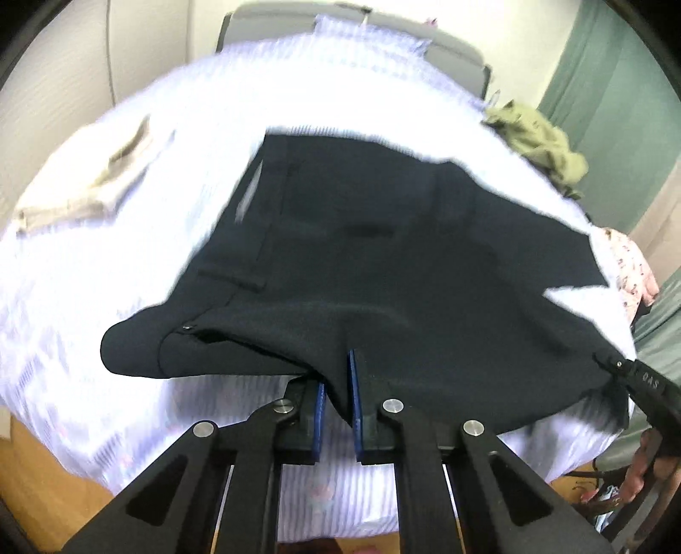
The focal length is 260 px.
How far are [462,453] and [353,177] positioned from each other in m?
0.330

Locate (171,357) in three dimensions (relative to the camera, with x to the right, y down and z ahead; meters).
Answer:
(-0.091, 0.038, 0.120)

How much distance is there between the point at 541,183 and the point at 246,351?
93.9cm

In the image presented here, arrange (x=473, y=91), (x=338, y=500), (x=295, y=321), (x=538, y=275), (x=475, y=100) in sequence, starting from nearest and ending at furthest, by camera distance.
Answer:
(x=295, y=321) < (x=338, y=500) < (x=538, y=275) < (x=475, y=100) < (x=473, y=91)

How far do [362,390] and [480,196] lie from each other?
0.435 m

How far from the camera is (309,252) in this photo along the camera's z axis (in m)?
0.239

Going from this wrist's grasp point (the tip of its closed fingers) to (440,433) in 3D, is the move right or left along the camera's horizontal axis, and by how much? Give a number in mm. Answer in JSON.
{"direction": "right", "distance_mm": 32}

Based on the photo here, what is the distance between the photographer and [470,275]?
262mm

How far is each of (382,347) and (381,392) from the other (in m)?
0.127

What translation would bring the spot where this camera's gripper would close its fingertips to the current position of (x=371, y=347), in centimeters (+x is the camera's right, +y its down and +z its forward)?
(2.9, 1.2, 7.6)

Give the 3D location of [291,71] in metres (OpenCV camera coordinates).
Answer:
(-0.149, -0.737, 0.645)

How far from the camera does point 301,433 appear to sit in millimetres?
69

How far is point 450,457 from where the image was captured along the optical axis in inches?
2.38

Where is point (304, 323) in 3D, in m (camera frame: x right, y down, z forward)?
(-0.016, 0.017, 0.134)

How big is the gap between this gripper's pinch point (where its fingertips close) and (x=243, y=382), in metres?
0.112

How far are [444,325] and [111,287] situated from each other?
0.364 m

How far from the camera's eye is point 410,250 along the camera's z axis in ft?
0.846

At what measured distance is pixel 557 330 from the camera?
0.871 feet

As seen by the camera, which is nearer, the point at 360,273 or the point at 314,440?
the point at 314,440

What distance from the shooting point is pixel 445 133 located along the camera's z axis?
55.5 centimetres

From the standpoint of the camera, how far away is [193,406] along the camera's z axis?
18.8cm

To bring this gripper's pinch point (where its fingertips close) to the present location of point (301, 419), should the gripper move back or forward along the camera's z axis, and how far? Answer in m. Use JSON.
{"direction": "back", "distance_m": 0.056}

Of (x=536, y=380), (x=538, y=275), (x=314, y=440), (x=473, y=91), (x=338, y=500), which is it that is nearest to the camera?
(x=314, y=440)

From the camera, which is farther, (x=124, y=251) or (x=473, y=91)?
(x=473, y=91)

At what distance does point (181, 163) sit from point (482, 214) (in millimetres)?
488

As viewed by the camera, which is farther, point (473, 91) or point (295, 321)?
point (473, 91)

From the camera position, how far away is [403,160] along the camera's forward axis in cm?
37.4
